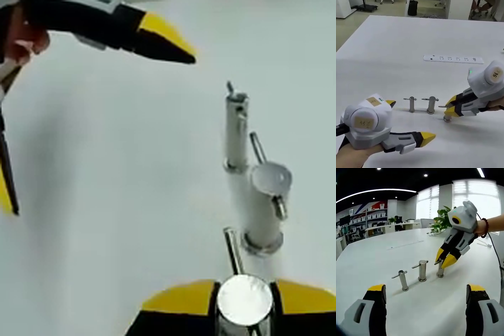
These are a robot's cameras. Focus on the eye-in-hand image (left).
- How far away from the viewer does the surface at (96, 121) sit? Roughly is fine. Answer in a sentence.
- Relative to the camera, the surface at (96, 121) sits at a depth of 28 centimeters.
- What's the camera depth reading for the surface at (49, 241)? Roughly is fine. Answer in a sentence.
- Relative to the camera, the surface at (49, 241) sits at a depth of 20 centimeters.
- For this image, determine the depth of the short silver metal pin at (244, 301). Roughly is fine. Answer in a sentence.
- The camera sees the short silver metal pin at (244, 301) at a depth of 10 centimeters.
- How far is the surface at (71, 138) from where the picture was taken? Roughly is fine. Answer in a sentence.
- Measured from the camera, the surface at (71, 138) is 27 centimeters away.
